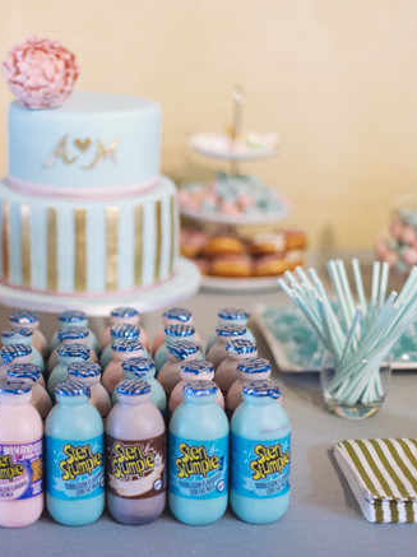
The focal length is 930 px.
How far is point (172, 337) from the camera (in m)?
1.186
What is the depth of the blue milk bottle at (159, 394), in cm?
106.5
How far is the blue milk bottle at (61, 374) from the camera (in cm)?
113.3
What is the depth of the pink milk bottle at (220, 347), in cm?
119.2
